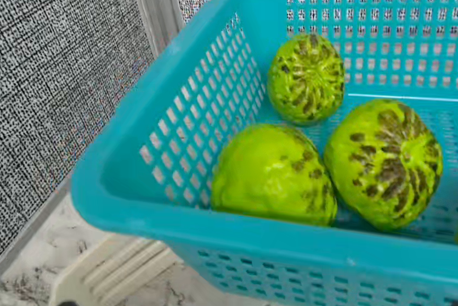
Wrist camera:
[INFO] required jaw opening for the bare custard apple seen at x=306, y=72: 6.0 cm
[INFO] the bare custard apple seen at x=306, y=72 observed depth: 28.3 cm
